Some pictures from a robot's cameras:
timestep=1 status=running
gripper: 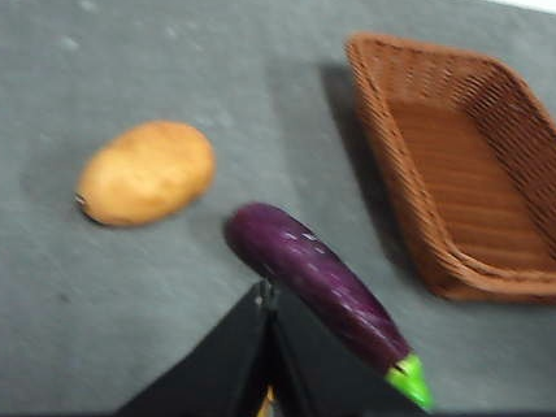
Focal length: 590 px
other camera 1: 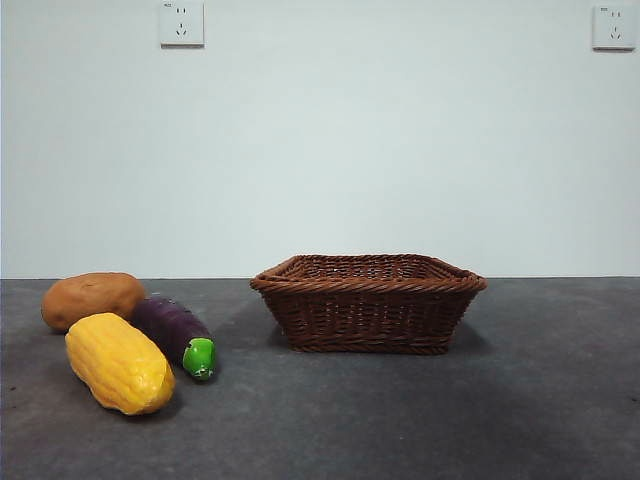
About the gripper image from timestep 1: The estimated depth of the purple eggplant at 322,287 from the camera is 14.4 inches.
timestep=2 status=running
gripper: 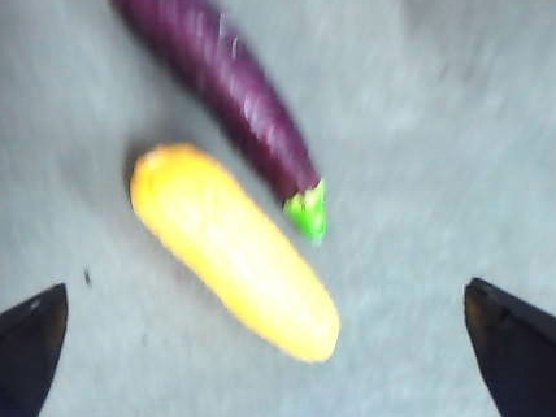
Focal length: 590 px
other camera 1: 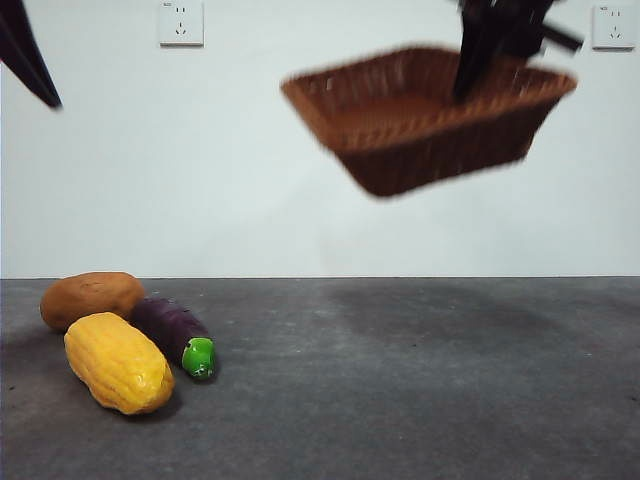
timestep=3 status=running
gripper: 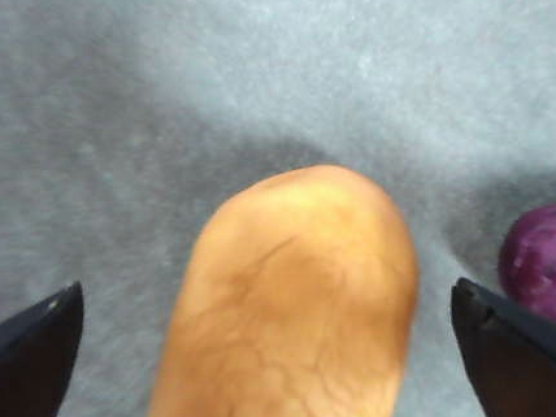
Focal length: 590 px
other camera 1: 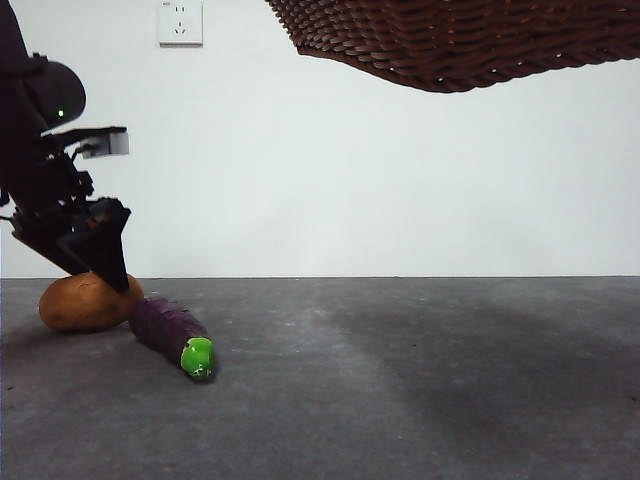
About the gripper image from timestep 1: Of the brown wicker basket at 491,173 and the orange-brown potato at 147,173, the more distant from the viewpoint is the brown wicker basket.
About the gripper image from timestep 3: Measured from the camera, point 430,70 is 7.4 inches away.
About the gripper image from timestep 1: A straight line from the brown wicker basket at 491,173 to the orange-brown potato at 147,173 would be 13.8 inches long.
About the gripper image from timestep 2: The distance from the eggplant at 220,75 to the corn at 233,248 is 3.3 inches.
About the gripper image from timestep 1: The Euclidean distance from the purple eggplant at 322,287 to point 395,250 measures 4.3 inches.
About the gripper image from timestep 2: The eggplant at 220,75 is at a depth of 11.0 inches.
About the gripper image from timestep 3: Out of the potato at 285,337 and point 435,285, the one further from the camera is point 435,285.
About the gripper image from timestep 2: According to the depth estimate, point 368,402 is 13.2 inches from the camera.
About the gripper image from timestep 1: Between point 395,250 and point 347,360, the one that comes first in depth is point 347,360.
